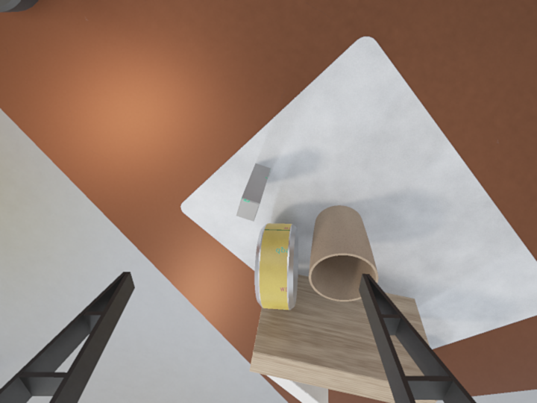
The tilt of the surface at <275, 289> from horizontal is 14 deg.
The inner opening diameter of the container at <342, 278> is 55 millimeters.
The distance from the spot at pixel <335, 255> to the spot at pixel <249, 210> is 123 millimeters.
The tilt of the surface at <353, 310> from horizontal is 90 deg.
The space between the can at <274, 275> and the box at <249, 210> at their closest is 29 millimeters.
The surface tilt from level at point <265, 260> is 49 deg.
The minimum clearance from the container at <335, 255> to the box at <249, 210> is 61 millimeters.
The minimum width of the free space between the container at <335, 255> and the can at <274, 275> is 14 millimeters.
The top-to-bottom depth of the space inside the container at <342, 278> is 74 millimeters.
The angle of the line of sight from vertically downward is 34 deg.
